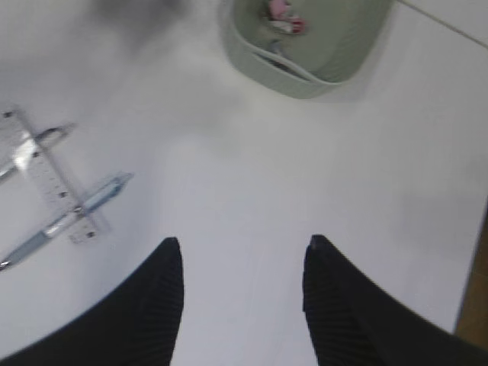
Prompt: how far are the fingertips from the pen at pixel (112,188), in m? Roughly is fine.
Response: Approx. 0.31 meters

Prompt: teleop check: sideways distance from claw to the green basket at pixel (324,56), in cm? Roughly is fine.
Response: Right 11 centimeters

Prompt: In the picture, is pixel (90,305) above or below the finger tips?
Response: Below

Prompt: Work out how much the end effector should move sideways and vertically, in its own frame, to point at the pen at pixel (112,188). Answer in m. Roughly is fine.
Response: Left 0.13 meters; down 0.11 meters

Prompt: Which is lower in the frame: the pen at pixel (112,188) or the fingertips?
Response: The fingertips

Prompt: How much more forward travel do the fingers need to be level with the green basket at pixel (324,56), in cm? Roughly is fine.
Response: Approx. 39 centimeters

